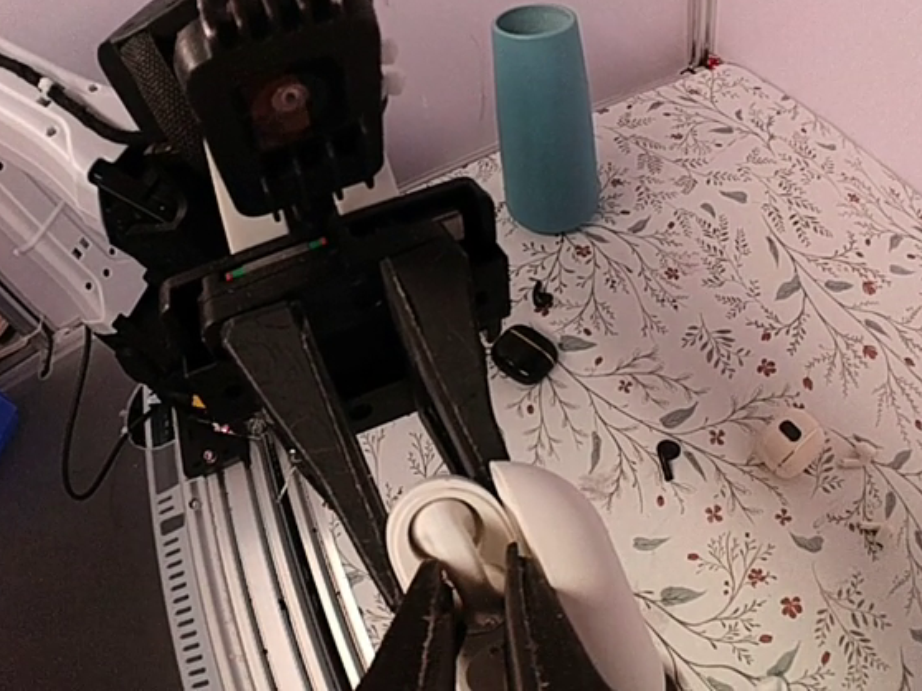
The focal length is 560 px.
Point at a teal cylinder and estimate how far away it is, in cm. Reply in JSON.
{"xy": [546, 136], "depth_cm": 47.3}
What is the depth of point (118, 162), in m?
0.23
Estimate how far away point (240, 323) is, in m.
0.13
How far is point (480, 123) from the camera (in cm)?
70.2
